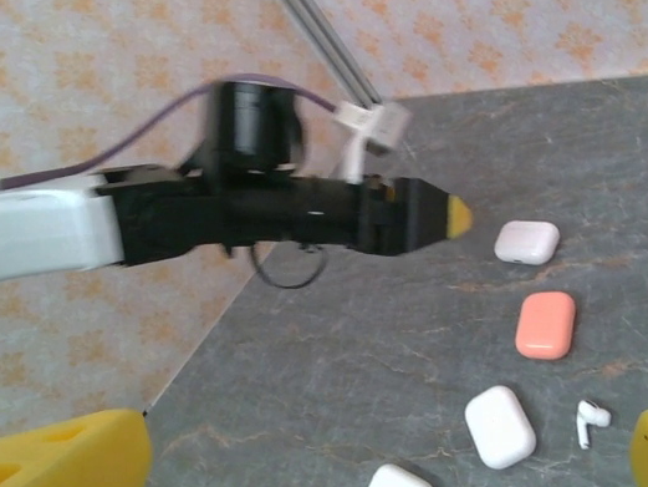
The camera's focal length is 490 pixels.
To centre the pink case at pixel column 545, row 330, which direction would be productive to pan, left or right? Right
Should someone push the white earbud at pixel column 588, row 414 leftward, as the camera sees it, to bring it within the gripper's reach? Yes
